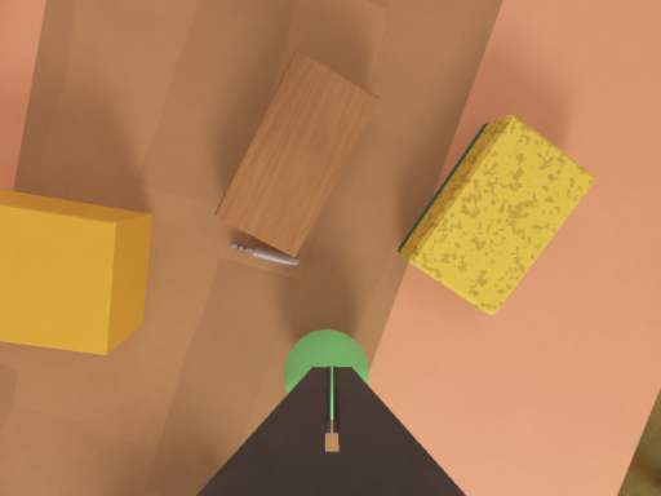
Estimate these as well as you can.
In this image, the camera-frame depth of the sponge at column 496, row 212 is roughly 18.6 centimeters.
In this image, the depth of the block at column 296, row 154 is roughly 17.9 centimeters.
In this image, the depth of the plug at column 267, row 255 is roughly 20.7 centimeters.
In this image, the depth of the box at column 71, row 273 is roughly 16.9 centimeters.
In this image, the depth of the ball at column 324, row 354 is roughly 18.5 centimeters.
